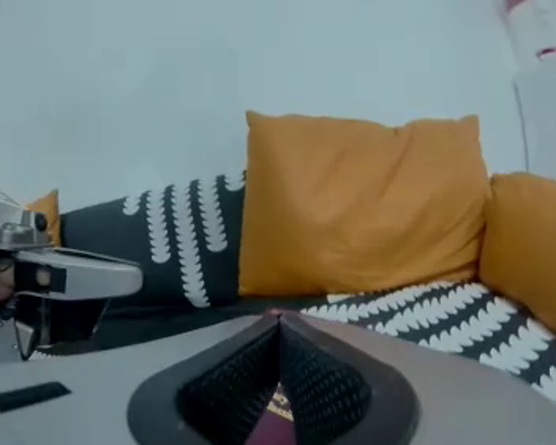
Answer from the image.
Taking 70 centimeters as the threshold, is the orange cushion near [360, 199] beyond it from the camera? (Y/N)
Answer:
N.
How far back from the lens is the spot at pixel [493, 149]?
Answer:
It's about 63.3 centimeters away.
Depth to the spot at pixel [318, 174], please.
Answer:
42.5 centimeters.
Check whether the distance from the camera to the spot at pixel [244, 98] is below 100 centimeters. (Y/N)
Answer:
Y.
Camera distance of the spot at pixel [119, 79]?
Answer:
54.4 centimeters or so.
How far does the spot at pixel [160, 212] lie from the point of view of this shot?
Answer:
It's roughly 51.4 centimeters from the lens.
